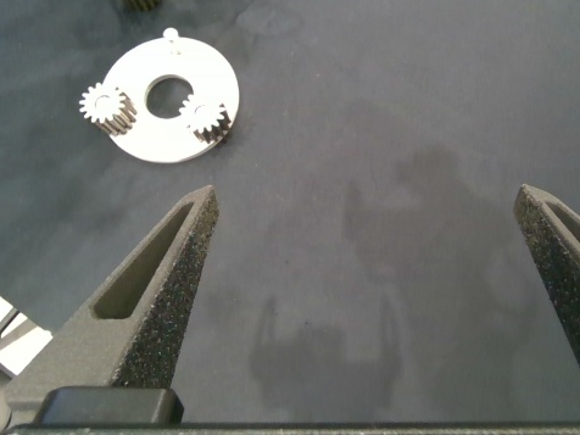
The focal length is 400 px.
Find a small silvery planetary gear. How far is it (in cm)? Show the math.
Position in the image: (109, 111)
Edge pixels: (97, 126), (120, 91)
Size in pixels = √((120 - 97)² + (126 - 91)²) = 42 px
Real size ≈ 3.9 cm
Depth = focal length · real size / size in pixels = 400 · 3.9 / 42 = 37.1 cm
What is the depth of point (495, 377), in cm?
34.9
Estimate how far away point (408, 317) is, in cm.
35.9
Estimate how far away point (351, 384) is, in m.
0.345
